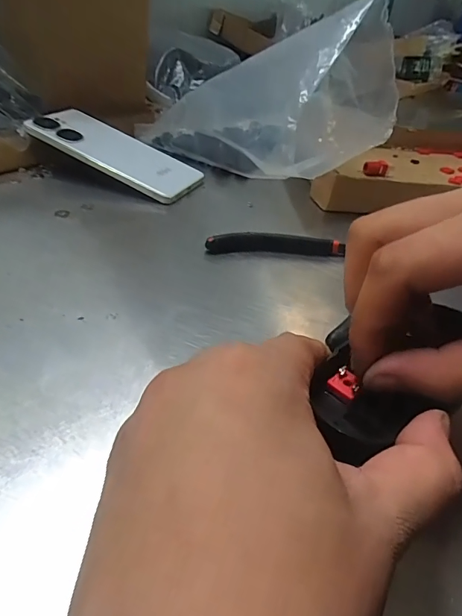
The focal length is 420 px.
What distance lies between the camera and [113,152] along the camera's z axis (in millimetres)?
405

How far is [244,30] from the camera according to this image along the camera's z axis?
2.512 ft

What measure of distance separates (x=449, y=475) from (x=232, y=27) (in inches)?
34.38

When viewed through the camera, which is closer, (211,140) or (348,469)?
(348,469)

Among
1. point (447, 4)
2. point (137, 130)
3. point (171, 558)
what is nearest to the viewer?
point (171, 558)

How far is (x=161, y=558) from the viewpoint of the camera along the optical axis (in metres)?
0.09

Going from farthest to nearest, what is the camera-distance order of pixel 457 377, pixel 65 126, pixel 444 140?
pixel 444 140 → pixel 65 126 → pixel 457 377

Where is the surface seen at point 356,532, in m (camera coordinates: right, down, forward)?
(0.030, 0.054, 0.102)

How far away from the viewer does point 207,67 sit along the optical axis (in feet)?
2.03

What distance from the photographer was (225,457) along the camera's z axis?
97mm

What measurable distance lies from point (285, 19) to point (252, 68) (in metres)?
0.19

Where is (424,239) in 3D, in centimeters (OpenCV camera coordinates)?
(6.8, -2.4, 14.9)

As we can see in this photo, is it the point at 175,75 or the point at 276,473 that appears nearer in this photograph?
the point at 276,473

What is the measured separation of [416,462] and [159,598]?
0.08 metres

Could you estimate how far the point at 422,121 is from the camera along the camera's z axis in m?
1.04

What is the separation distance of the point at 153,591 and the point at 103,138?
0.41m

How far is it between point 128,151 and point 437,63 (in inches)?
37.82

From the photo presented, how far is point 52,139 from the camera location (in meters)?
0.39

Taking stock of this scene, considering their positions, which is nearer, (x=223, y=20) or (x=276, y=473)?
(x=276, y=473)

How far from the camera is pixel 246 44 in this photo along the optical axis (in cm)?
77.0

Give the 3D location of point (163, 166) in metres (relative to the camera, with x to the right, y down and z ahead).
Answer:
(-0.066, -0.137, 0.412)

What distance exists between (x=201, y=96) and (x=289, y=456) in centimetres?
43.4

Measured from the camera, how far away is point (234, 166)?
441 mm
